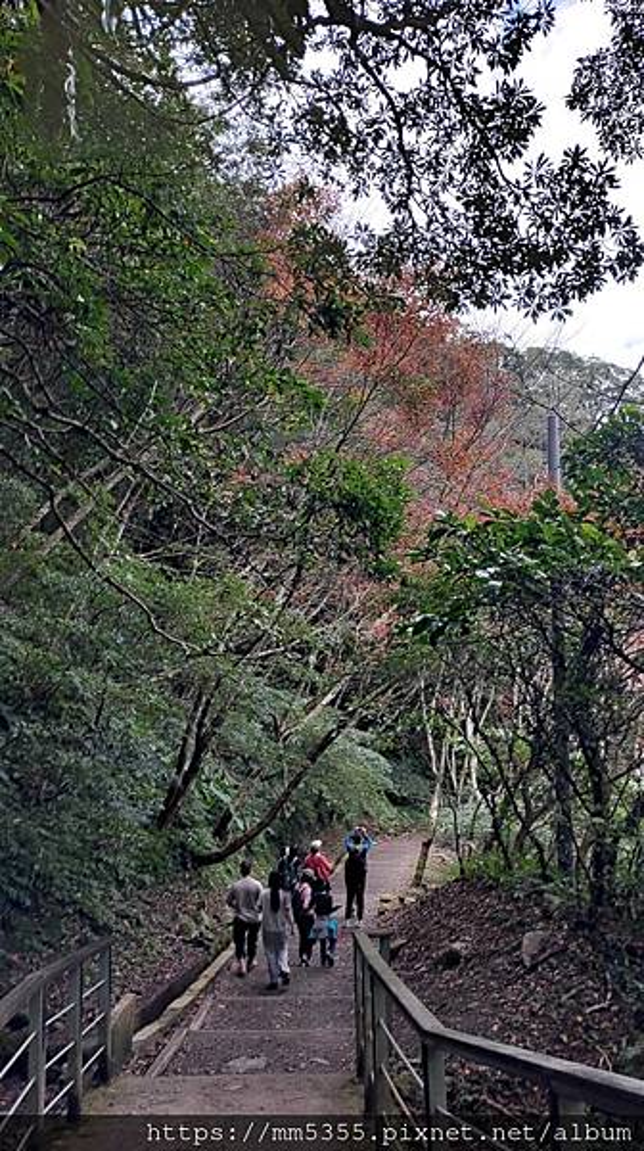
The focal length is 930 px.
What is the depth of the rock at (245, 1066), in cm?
631.8
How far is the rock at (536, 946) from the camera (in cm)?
670.9
